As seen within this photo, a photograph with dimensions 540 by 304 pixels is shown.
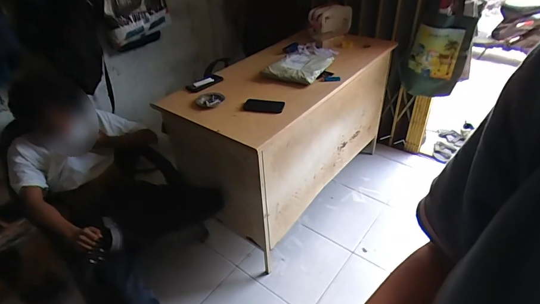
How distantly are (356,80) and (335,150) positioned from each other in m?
0.361

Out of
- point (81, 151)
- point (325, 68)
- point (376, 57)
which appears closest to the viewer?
point (81, 151)

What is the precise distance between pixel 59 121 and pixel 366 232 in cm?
144.3

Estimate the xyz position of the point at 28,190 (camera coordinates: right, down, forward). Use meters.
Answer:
(-0.878, 0.140, 1.208)

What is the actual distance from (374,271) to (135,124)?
1256mm

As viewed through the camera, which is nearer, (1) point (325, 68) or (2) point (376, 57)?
(1) point (325, 68)

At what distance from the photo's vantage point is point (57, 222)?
3.789ft

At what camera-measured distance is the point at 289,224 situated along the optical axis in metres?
1.485

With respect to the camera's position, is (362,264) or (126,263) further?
(362,264)

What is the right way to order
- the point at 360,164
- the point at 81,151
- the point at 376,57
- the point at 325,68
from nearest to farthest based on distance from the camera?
the point at 81,151 < the point at 325,68 < the point at 376,57 < the point at 360,164

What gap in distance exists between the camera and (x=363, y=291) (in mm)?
1389

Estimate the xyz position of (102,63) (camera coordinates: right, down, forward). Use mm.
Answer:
(-785, -416, 1562)

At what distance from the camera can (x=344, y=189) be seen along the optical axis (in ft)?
6.260

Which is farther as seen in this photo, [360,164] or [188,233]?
[360,164]

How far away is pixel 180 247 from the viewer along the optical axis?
5.209ft

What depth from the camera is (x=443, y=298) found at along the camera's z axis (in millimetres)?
272

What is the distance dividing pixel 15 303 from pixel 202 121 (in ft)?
3.569

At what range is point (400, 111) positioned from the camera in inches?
81.63

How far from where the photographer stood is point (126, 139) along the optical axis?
1.411 m

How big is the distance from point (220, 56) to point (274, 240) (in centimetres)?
119.9

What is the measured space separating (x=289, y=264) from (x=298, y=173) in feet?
1.491

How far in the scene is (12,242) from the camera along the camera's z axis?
4.439 feet

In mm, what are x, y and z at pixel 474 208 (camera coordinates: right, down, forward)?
(166, 46, 270)
